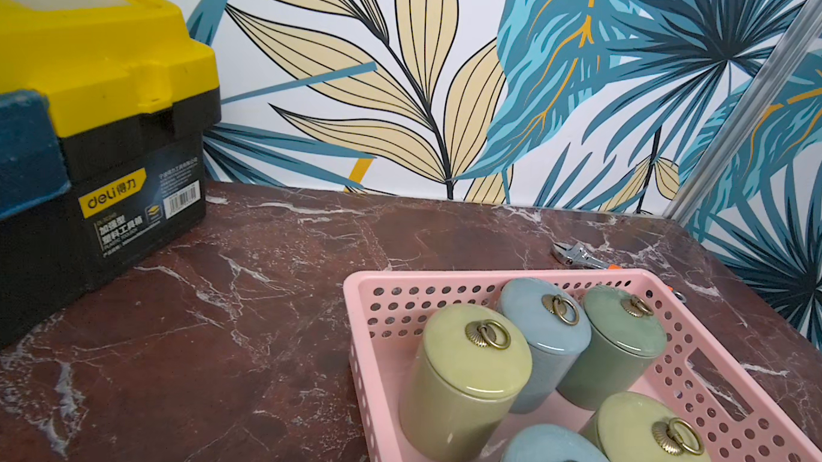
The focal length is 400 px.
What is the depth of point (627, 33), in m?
0.579
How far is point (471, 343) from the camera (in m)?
0.268
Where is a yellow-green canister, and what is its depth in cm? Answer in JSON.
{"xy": [470, 373], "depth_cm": 25.8}
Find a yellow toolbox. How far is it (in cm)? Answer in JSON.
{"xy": [51, 94], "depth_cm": 22.2}
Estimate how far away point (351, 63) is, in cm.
47.2
